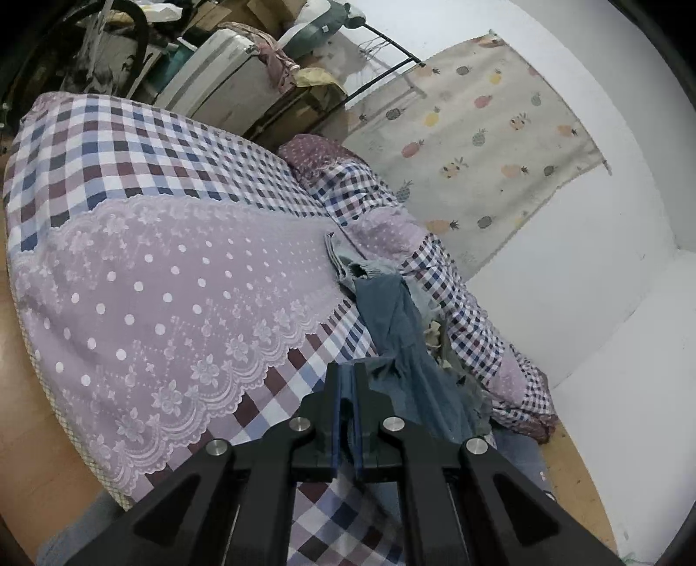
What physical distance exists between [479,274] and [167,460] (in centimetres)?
152.3

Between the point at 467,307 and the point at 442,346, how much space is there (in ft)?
0.97

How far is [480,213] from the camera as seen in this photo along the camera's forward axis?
1.28 meters

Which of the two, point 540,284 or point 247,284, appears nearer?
point 247,284

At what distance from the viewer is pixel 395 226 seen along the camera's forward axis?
928 millimetres

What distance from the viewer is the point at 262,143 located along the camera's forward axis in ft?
3.79

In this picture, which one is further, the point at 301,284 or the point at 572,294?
the point at 572,294

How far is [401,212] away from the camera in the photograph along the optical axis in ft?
3.44

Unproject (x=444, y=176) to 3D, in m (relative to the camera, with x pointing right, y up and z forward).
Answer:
(0.555, 0.690, 1.281)

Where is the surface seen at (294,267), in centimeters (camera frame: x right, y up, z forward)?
(-8.1, 5.8, 44.0)

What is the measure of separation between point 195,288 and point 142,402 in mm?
115

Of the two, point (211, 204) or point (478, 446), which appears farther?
point (211, 204)

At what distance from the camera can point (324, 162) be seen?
872 mm

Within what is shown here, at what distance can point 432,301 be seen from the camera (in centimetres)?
79.6

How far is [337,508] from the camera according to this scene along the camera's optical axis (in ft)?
0.66

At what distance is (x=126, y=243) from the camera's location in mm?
182

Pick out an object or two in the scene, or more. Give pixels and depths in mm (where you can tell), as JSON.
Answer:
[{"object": "checked bedspread", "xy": [131, 144]}, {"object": "blue-grey garment", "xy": [405, 348], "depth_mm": 531}, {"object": "lilac lace panel", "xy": [174, 296]}]

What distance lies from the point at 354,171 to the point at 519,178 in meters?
1.02
